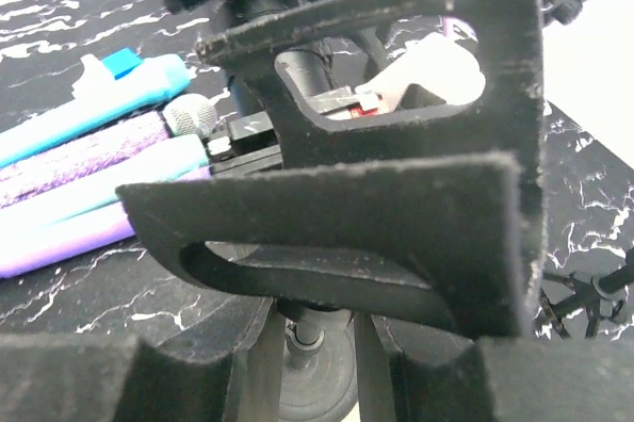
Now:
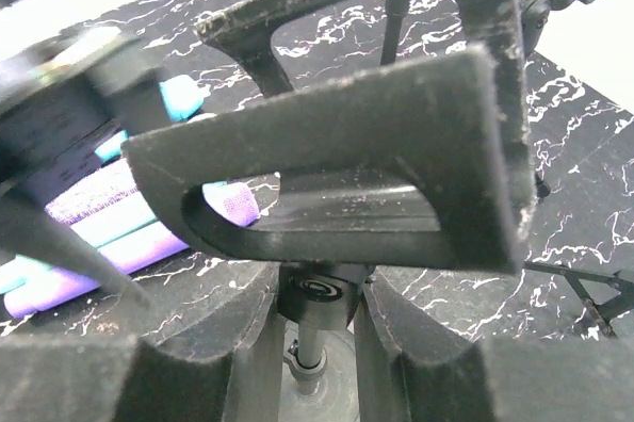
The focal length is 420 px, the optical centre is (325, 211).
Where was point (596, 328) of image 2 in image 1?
[549, 326]
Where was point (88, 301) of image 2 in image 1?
[57, 271]
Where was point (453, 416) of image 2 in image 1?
on the gripper
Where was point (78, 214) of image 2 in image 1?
[52, 182]
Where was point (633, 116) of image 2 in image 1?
[592, 138]
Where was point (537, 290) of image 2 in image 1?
hidden
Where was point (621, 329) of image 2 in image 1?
[572, 327]
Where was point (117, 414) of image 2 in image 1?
on the gripper
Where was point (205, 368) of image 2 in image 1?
on the gripper
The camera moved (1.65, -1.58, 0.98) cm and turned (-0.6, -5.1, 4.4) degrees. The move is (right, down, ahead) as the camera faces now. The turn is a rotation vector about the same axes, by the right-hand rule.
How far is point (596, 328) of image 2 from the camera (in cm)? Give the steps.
Same point in image 1: (549, 326)
Lens distortion: small
Without the rotation = (549, 326) rotated by (0.6, 5.1, -4.4) degrees = (607, 308)
Disparity in y = 308 − 328 = -20 px
Pixels from centre = 308 − 211 = 97 px
Depth = (focal length × move down − pixels from centre × move ahead) / disparity = (420 × (-1.58) − 97 × 0.98) / (-20) = (-663.6 − 95.06) / (-20) = -758.66 / (-20) = 37.9 cm
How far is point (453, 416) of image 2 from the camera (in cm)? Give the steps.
Same point in image 1: it moves with the camera, so can't triangulate
Depth by eye ≈ 4.3 cm
